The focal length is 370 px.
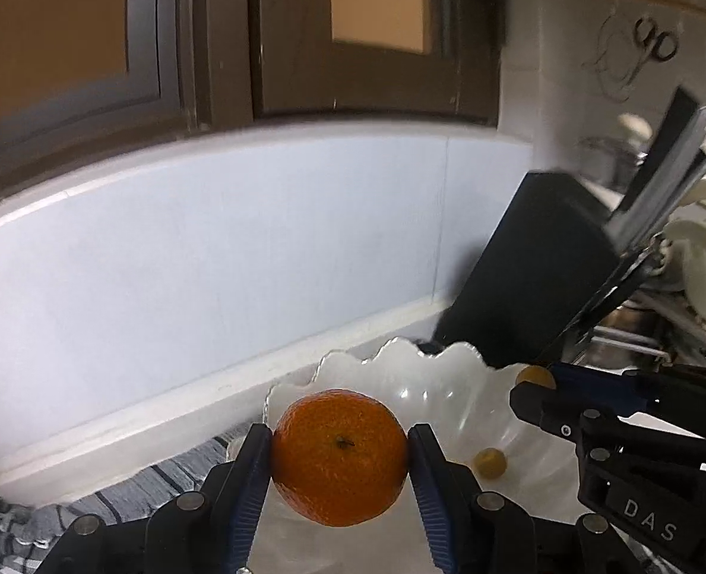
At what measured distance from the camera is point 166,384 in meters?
0.279

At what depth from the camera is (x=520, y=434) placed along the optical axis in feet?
0.908

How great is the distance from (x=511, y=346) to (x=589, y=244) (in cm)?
13.0

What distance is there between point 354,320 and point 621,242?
266mm

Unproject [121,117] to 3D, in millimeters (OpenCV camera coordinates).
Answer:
(-227, -180, 286)

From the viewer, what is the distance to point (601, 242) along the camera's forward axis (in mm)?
224

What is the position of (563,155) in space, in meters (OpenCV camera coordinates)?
(0.312, -0.206, 0.456)

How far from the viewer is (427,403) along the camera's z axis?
316mm

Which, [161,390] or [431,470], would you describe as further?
[161,390]

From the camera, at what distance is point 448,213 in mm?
395

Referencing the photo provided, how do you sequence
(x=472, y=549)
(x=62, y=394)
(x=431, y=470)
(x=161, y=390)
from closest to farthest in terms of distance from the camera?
(x=472, y=549)
(x=431, y=470)
(x=62, y=394)
(x=161, y=390)

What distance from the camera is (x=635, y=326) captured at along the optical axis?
0.354 m

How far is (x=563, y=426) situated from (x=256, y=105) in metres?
0.330

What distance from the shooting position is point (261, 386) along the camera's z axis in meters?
0.320

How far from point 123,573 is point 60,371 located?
0.241 meters

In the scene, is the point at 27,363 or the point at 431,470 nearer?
the point at 431,470

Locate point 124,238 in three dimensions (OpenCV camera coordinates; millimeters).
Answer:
(-156, -39, 217)

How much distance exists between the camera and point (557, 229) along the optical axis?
255mm

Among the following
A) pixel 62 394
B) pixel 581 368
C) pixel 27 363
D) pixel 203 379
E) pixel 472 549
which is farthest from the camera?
pixel 203 379

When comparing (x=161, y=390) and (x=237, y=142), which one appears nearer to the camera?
(x=237, y=142)

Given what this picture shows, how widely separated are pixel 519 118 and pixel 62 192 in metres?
0.534

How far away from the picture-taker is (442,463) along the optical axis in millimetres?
89
